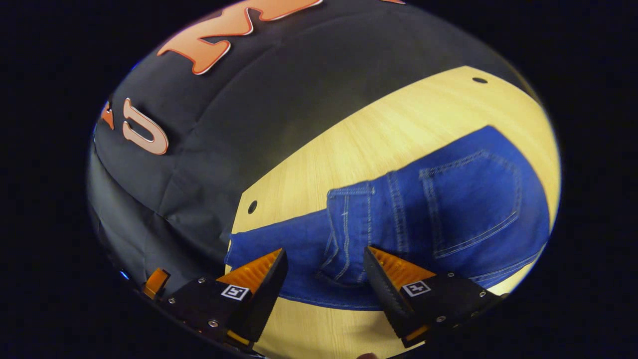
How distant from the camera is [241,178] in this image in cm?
54.0

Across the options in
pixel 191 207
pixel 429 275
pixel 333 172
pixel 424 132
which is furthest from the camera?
pixel 191 207

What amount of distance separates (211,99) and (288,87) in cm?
20.1

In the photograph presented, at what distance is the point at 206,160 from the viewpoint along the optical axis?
1.396 feet

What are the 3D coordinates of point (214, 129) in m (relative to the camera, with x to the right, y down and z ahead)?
(-0.293, -0.171, 0.347)

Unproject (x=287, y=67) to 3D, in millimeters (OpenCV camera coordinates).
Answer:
(-74, -296, 260)

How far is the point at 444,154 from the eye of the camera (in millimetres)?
146

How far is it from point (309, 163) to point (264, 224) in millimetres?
220

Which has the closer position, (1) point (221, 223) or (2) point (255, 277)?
(2) point (255, 277)

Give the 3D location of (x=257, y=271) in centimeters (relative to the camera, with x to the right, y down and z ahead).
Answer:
(-4.9, 7.8, 9.9)

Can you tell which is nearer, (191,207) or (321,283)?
(321,283)

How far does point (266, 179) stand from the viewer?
1.726ft

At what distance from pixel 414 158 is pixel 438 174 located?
88 mm

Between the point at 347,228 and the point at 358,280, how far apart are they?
0.254 feet

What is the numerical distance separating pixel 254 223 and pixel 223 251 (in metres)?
0.537

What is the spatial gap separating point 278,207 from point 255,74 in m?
0.379

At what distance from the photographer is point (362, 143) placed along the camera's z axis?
322 mm

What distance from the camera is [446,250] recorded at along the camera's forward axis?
104 millimetres

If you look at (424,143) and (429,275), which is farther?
(424,143)

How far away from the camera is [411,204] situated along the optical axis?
14.9cm

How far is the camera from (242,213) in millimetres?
529

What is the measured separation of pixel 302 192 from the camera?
365 millimetres

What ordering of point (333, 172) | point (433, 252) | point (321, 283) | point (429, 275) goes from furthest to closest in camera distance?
point (333, 172)
point (321, 283)
point (433, 252)
point (429, 275)
